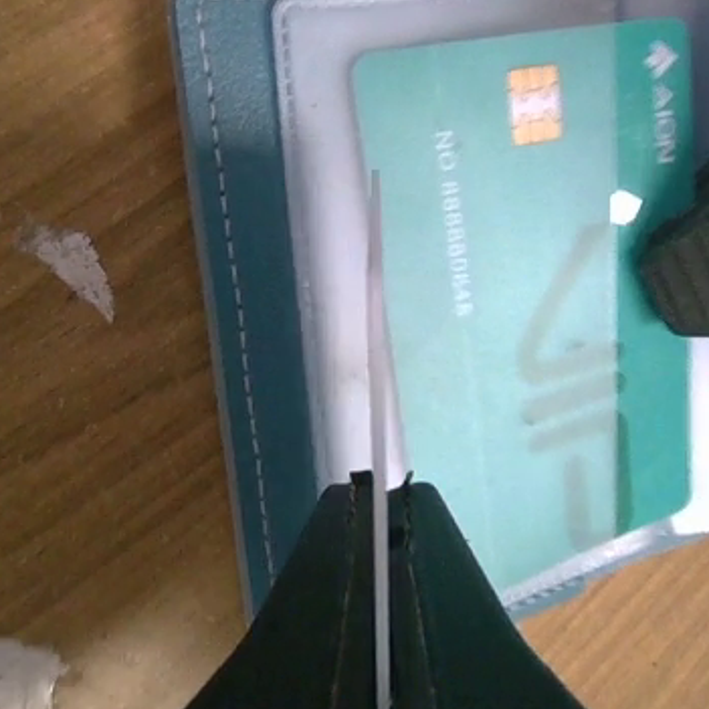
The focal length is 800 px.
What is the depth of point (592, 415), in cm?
12.7
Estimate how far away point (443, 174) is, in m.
0.113
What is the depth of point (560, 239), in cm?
12.1
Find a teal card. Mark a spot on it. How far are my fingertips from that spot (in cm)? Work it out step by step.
Where the fingertips would meet: pixel (385, 534), depth ≈ 9.5 cm
Teal card: pixel (528, 152), depth ≈ 11.7 cm
Forward = object depth - fingertip depth = 11.7 - 9.5 = 2.2 cm
Right of the fingertips ≈ 2.1 cm
Down from the fingertips ≈ -4.9 cm
Total distance = √(forward² + right² + down²) = √(2.2² + 2.1² + (-4.9)²) = 5.8 cm
